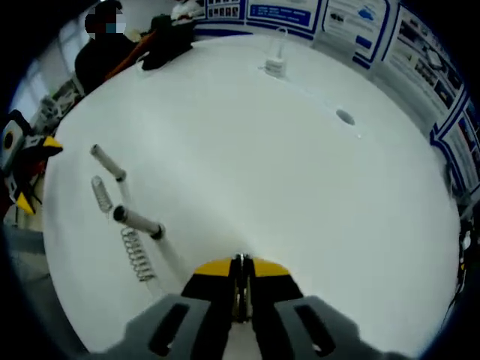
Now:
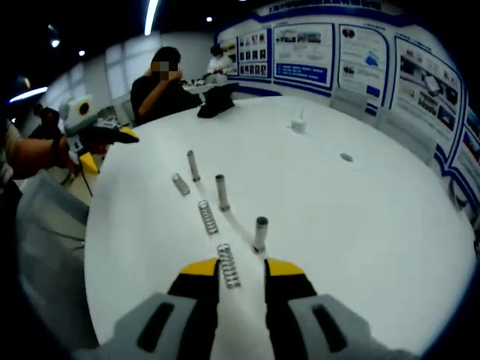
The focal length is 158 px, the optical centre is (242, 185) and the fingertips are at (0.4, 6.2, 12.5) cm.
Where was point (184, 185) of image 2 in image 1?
[105, 196]
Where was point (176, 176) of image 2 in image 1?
[97, 181]
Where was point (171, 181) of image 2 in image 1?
[92, 188]
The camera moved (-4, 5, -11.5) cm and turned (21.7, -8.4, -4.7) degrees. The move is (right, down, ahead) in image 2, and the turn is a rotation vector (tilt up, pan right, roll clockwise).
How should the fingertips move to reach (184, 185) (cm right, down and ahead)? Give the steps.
Same point in image 1: (105, 196)
Lens distortion: large, but it has little effect on this depth
With the camera's turn undone = (105, 196) rotated by (-21.7, 8.4, 4.7) degrees = (129, 245)
Disparity in y = 245 - 185 = 60 px
Pixels from centre = 245 - 185 = 60 px
Depth = (focal length * move down - pixels from centre * move ahead) / disparity = (158 * 5 - 60 * (-11.5)) / 60 = (790 - (-690)) / 60 = 1480 / 60 = 24.7 cm
Right of the camera ~ -9.6 cm
Down from the camera ~ 0.0 cm
Offset = (right, down, depth) - fingertips = (-9.6, 0.0, 24.7) - (0.4, 6.2, 12.5) = (-10.0, -6.2, 12.2) cm
Between the fingers? no
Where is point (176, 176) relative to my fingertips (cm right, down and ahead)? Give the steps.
Same point in image 1: (97, 181)
Lens distortion: too large to triangulate
Depth ~ 26.8 cm
Right of the camera ~ -11.9 cm
Down from the camera ~ -1.6 cm
Offset = (right, down, depth) - fingertips = (-11.9, -1.6, 26.8) - (0.4, 6.2, 12.5) = (-12.3, -7.8, 14.3) cm
Between the fingers? no
